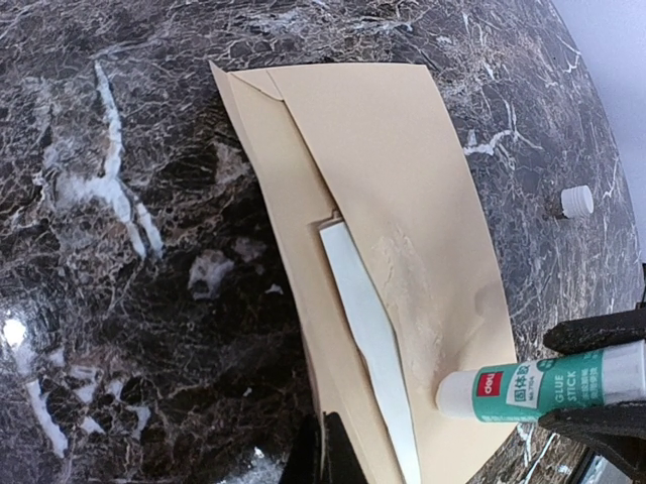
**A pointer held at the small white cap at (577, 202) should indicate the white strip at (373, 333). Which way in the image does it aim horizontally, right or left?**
left

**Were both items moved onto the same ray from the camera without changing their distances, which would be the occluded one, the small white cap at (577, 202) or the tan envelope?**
the small white cap

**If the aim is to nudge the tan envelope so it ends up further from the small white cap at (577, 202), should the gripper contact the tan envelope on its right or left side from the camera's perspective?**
right

